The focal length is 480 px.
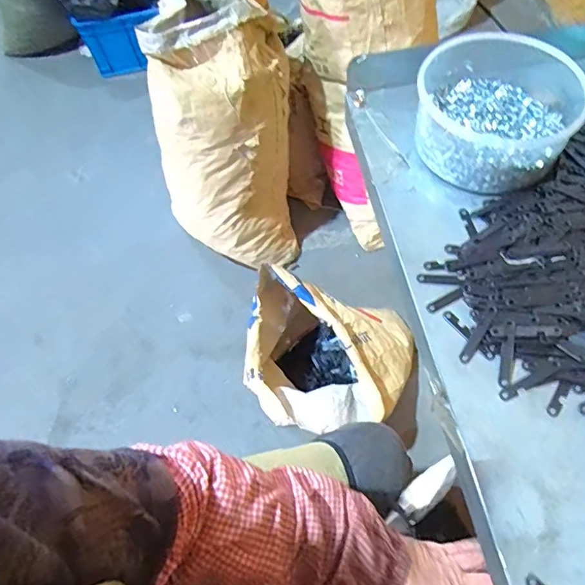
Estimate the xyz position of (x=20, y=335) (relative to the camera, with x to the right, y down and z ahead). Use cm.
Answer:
(-92.2, 15.0, 170.7)

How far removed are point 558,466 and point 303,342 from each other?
0.979m

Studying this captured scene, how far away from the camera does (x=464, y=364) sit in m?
0.356

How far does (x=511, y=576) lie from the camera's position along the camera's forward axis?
281mm

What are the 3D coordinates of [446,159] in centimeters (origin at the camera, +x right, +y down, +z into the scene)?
(14.4, -12.3, 43.6)

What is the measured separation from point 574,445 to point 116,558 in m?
0.307

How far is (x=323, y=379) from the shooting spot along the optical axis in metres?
1.207

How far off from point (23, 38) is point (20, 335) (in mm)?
1421

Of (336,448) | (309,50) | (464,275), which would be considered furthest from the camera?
(309,50)

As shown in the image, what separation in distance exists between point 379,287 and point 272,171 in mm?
433

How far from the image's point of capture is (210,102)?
1.087 metres

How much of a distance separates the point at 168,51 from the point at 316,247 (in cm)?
64.2

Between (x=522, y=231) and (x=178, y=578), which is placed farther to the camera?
(x=522, y=231)

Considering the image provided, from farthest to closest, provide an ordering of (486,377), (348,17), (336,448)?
(348,17), (336,448), (486,377)

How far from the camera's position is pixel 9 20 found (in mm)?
2271

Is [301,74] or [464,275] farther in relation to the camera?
[301,74]

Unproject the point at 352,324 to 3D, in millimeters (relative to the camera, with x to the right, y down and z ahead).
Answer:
(144, 77, 1118)

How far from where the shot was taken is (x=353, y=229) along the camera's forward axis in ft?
4.764

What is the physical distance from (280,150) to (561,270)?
98.5cm

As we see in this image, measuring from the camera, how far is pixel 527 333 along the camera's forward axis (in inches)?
13.90

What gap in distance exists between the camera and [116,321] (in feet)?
5.343

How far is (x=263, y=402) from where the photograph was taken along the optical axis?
46.06 inches
